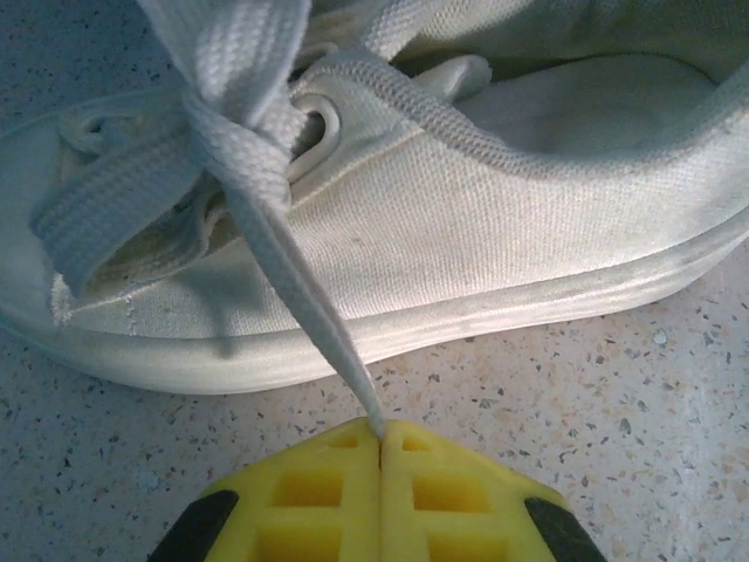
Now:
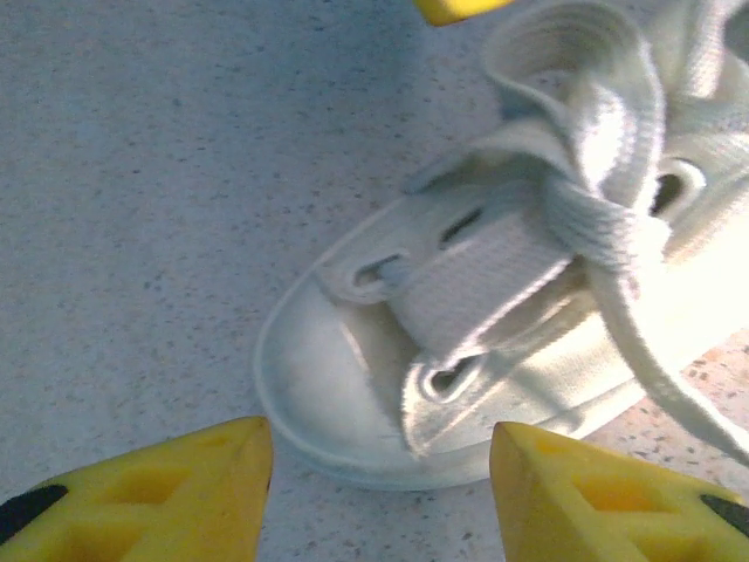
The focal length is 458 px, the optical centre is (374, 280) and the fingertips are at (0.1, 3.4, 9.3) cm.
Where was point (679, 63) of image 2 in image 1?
[374, 16]
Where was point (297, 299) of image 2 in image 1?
[29, 129]
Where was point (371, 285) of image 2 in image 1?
[94, 135]
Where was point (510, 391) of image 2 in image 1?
[165, 295]
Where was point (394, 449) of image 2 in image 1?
[39, 304]
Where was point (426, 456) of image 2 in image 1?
[65, 324]
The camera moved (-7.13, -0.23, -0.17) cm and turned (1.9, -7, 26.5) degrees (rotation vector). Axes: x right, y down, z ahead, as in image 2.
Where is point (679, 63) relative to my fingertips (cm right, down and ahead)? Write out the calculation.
In image 1: (374, 16)
Lens distortion: small
Without the rotation = (374, 16) rotated by (-1.9, 7, -26.5) degrees = (316, 52)
Parallax in x = 316 - 679 = -363 px
Pixels from centre = 316 - 374 = -58 px
Depth = (focal length * move right - pixels from centre * move ahead) / parallax = (458 * (-7.13) - (-58) * (-0.17)) / (-363) = (-3265.54 - 9.86) / (-363) = -3275.4 / (-363) = 9.0 cm
Right of the camera = (x - centre x) * depth / focal length = (679 - 374) * 9.0 / 458 = 6.0 cm
Down from the camera = (y - centre y) * depth / focal length = (63 - 280) * 9.0 / 458 = -4.3 cm
Offset = (right, down, depth) - fingertips = (6.0, -4.3, 9.0) - (0.1, 3.4, 9.3) = (5.9, -7.7, -0.3) cm
Is that point where the fingertips would close? no
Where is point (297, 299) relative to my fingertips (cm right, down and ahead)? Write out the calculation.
In image 1: (29, 129)
Lens distortion: small
Without the rotation = (29, 129) rotated by (-1.9, 7, -26.5) degrees = (85, 299)
Parallax in x = 85 - 297 = -212 px
Pixels from centre = 85 - 374 = -289 px
Depth = (focal length * move right - pixels from centre * move ahead) / parallax = (458 * (-7.13) - (-289) * (-0.17)) / (-212) = (-3265.54 - 49.13) / (-212) = -3314.67 / (-212) = 15.6 cm
Right of the camera = (x - centre x) * depth / focal length = (297 - 374) * 15.6 / 458 = -2.6 cm
Down from the camera = (y - centre y) * depth / focal length = (299 - 280) * 15.6 / 458 = 0.6 cm
Offset = (right, down, depth) - fingertips = (-2.6, 0.6, 15.6) - (0.1, 3.4, 9.3) = (-2.7, -2.8, 6.3) cm
Is that point where the fingertips would close? no
